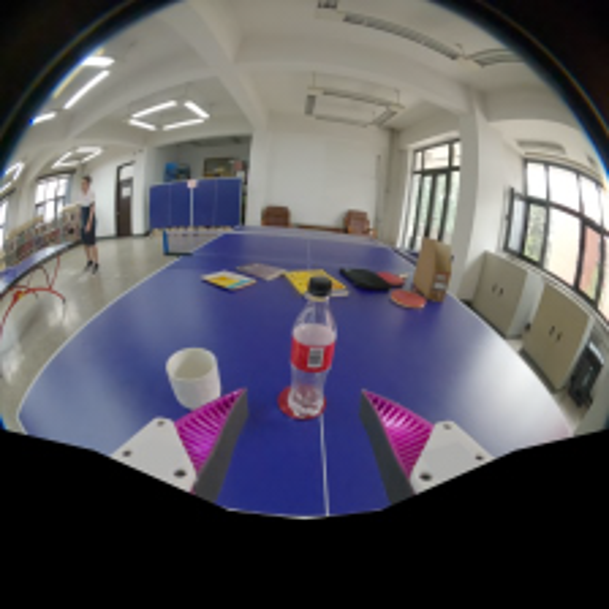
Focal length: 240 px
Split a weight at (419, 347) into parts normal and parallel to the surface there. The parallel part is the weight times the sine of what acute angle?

0°

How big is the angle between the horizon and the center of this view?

25°

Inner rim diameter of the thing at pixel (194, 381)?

81 millimetres

